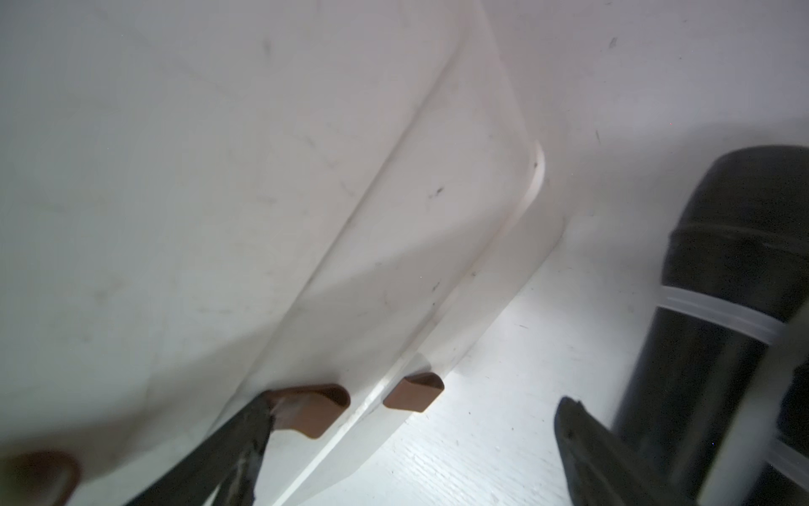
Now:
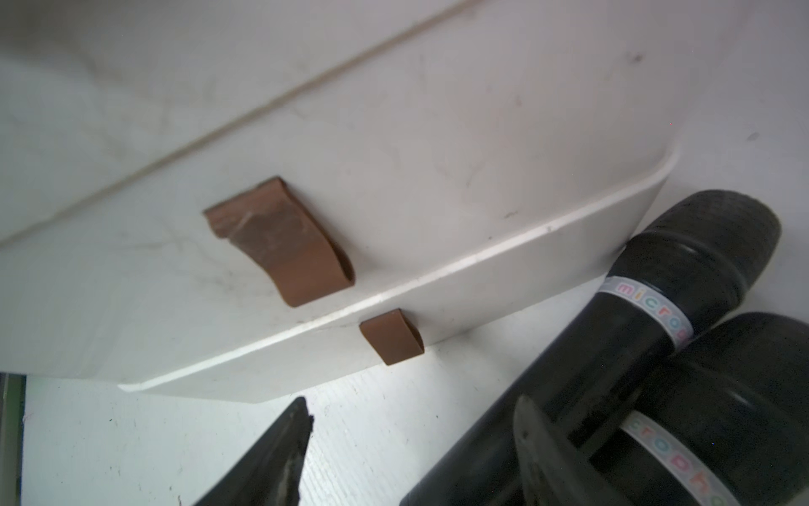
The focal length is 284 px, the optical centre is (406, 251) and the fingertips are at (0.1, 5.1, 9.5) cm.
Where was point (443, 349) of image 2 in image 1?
[464, 366]
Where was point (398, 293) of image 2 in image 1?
[397, 370]
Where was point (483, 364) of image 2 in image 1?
[499, 363]
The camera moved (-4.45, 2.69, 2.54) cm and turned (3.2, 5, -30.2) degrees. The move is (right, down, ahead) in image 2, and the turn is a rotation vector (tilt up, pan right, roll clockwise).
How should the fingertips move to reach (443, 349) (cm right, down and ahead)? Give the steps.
Match in image 1: (464, 366)
Lens distortion: small
With the camera's turn undone = (464, 366) rotated by (-3.2, -5, 30.2) degrees = (370, 391)
Parallax in x = 370 − 443 = -73 px
Pixels from centre = 370 − 406 = -36 px
Depth = (focal length × move right − pixels from centre × move ahead) / parallax = (284 × (-4.45) − (-36) × 2.54) / (-73) = (-1263.8 − (-91.44)) / (-73) = -1172.36 / (-73) = 16.1 cm
Right of the camera ≈ 2.1 cm
Down from the camera ≈ 5.2 cm
Offset = (right, down, depth) − fingertips = (2.1, 5.2, 16.1) − (0.1, 5.1, 9.5) = (2.0, 0.1, 6.6) cm
Between the fingers? no
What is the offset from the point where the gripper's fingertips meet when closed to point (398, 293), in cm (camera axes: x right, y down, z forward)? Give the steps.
Match in image 1: (397, 370)
Lens distortion: small
With the camera's turn undone = (397, 370) rotated by (-3.2, -5, 30.2) degrees = (307, 362)
Parallax in x = 307 − 398 = -91 px
Pixels from centre = 307 − 406 = -99 px
Depth = (focal length × move right − pixels from centre × move ahead) / parallax = (284 × (-4.45) − (-99) × 2.54) / (-91) = (-1263.8 − (-251.46)) / (-91) = -1012.34 / (-91) = 11.1 cm
Right of the camera = (x − centre x) × depth / focal length = (398 − 406) × 11.1 / 284 = -0.3 cm
Down from the camera = (y − centre y) × depth / focal length = (293 − 251) × 11.1 / 284 = 1.6 cm
Offset = (right, down, depth) − fingertips = (-0.3, 1.6, 11.1) − (0.1, 5.1, 9.5) = (-0.4, -3.5, 1.6) cm
Between the fingers? no
